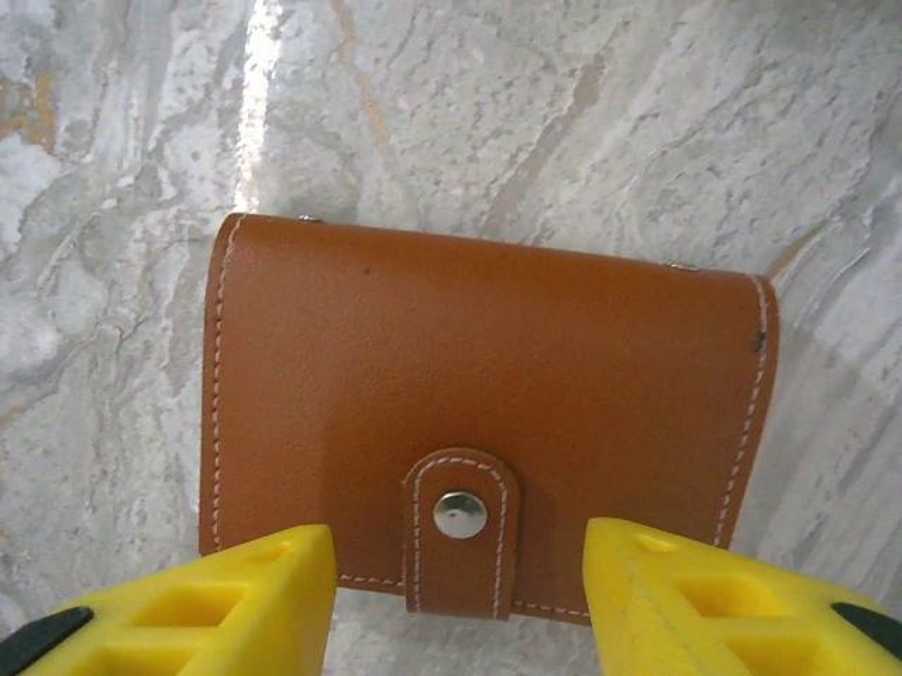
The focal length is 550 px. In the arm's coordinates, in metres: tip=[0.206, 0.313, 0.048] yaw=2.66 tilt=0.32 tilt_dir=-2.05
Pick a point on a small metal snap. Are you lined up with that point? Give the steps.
Small metal snap: pixel (461, 514)
Going straight down, the gripper lands at: (458, 527)
Offset right in the image ≈ 0.000 m
Offset up in the image ≈ 0.002 m
Image right, in the arm's axes = (cos(yaw), sin(yaw)) = (cos(2.66), sin(2.66)) = (-0.886, 0.463)
Image up, in the arm's axes = (-sin(yaw), cos(yaw)) = (-0.463, -0.886)
Move = offset right × image right + offset up × image up = 0.000 × (-0.886, 0.463) + 0.002 × (-0.463, -0.886) = (-0.001, -0.002) m
Target = tip + move = (0.206, 0.313) + (-0.001, -0.002) = (0.205, 0.311) m
Length of the move = √((-0.001)² + (-0.002)²) = 0.002 m
Lined up (within 0.02 m)? 0.002 < 0.02, so yes
